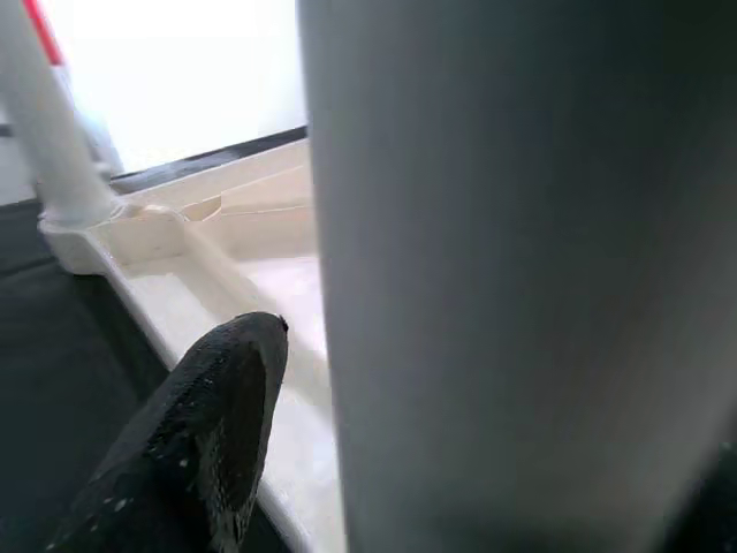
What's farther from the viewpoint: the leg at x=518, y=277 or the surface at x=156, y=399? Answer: The surface at x=156, y=399
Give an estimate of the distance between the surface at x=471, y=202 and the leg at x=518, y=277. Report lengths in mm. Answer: Approx. 7 millimeters
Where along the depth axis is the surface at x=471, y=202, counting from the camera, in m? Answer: Approx. 0.034 meters
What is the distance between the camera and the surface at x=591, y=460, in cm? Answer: Approx. 4.4 centimeters
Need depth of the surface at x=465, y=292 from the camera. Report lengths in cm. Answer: Approx. 3.8 centimeters
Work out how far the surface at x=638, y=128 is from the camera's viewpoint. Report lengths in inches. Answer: Approx. 1.1 inches
